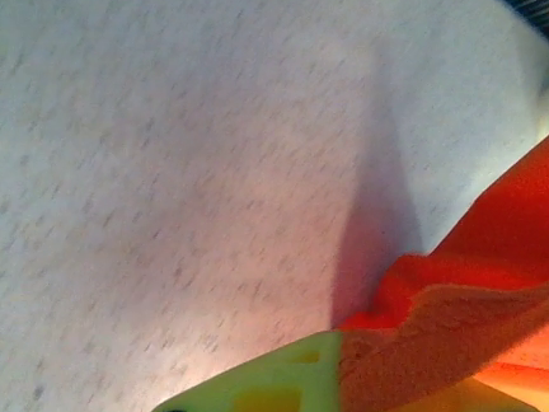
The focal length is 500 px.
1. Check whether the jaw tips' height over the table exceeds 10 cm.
yes
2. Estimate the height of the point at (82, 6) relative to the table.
0.0 cm
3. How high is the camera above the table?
26.2 cm
